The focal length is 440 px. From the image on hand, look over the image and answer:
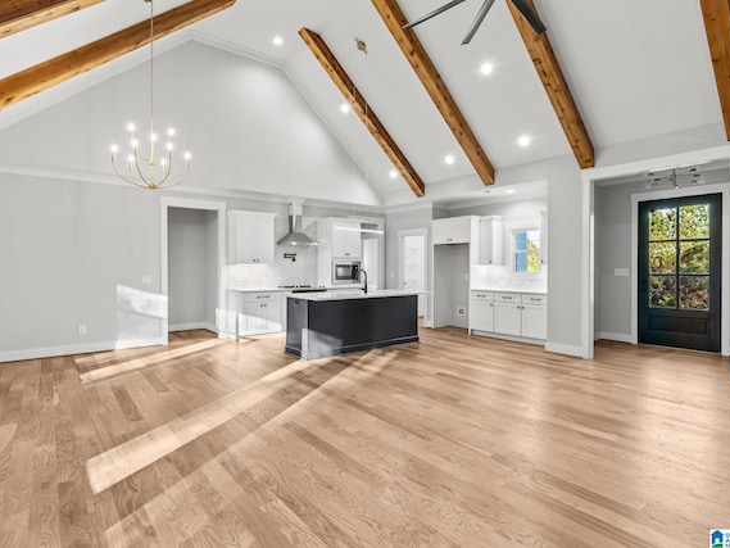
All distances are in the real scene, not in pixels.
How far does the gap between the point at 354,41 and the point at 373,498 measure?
6.26 m

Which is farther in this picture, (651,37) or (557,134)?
(557,134)

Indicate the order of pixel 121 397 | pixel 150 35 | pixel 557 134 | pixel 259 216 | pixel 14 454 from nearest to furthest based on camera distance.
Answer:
pixel 14 454
pixel 121 397
pixel 150 35
pixel 557 134
pixel 259 216

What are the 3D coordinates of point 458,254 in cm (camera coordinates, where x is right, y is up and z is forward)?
(192, 40, 908)

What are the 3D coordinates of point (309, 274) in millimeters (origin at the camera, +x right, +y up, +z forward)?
(-1139, -1, 8899)

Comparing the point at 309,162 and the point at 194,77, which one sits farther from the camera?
the point at 309,162

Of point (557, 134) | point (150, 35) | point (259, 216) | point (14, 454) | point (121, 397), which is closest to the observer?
point (14, 454)

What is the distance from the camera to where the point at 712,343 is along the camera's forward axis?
654 cm

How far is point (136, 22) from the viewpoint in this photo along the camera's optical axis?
16.4 feet

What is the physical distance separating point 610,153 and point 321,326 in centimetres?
449

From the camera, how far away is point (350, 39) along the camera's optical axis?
6.52 m

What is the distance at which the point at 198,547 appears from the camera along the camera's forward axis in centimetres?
196

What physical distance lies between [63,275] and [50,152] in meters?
1.67

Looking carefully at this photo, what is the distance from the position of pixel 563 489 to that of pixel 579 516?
0.28 m

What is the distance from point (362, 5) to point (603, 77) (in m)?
3.20

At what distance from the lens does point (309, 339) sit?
19.0ft

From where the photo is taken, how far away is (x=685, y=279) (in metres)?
6.78

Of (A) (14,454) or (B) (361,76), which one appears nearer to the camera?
(A) (14,454)

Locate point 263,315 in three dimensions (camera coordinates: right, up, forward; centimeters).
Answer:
(-180, -73, 762)

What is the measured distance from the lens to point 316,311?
5.88 m

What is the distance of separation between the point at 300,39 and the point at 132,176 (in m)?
3.41

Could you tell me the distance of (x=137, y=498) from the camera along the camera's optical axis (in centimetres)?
236

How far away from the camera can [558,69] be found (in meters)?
5.20
